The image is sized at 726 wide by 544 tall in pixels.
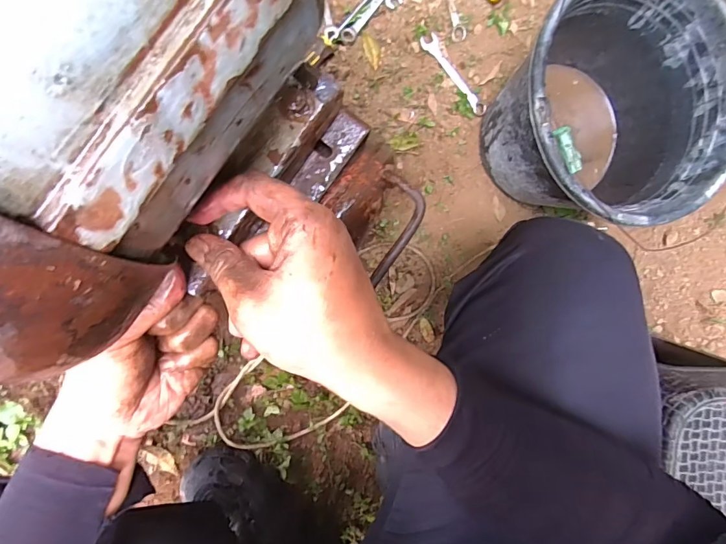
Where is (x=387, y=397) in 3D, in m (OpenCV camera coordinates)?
(0.013, 0.069, 0.226)

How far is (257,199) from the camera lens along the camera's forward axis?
22.9cm

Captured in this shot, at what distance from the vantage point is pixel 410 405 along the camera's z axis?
0.23m

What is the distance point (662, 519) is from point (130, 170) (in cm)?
31.9

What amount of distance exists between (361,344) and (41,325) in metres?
0.14

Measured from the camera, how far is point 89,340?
6.39 inches

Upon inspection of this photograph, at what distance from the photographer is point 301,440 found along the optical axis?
63.6 cm

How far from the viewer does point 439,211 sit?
0.65 metres

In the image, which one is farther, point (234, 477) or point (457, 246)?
point (457, 246)

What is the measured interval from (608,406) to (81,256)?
0.36 meters

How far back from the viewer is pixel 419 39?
0.61 meters

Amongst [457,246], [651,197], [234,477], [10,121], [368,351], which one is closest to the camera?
[10,121]

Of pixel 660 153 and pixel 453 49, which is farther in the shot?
pixel 453 49

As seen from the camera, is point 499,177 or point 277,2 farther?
point 499,177

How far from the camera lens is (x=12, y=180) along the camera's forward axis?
119mm

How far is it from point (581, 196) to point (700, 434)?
252 mm

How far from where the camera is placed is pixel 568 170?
425mm

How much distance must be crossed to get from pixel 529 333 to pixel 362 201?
178 mm

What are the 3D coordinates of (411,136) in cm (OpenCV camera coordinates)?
(7.4, -20.6, 62.2)

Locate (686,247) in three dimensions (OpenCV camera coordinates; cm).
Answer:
(55.2, -4.1, 70.1)

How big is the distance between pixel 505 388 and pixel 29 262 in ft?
1.06

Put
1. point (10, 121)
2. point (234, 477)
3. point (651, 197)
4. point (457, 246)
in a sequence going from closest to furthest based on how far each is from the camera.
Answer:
point (10, 121)
point (651, 197)
point (234, 477)
point (457, 246)

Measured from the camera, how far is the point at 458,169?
0.64m
